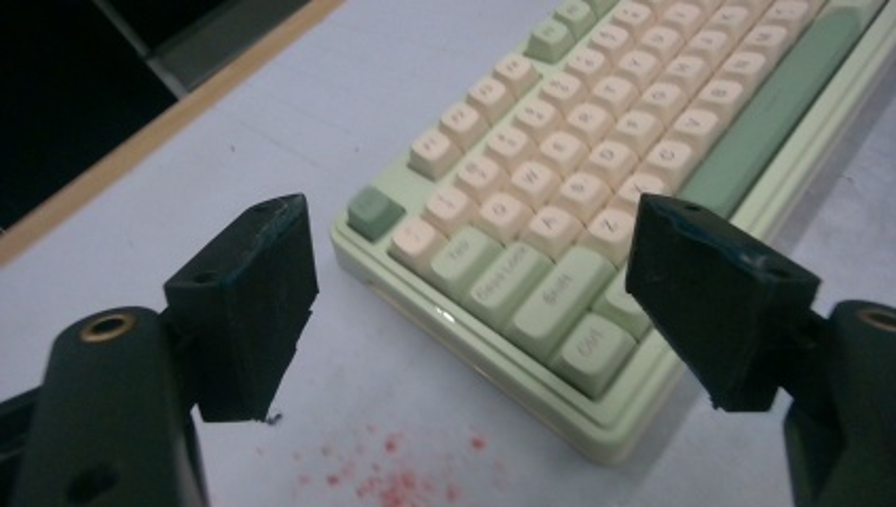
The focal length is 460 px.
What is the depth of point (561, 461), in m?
0.147
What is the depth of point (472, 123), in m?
0.199
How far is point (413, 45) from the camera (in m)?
0.328
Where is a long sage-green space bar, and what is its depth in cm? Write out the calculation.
Position in the image: (776, 113)
Endpoints: (763, 85), (802, 115)
Size in the image = √((802 - 763)² + (115 - 85)²) = 49 px
True size ≈ 1.7 cm
Depth = focal length × true size / size in the image = 460 × 1.7 / 49 = 16.0 cm
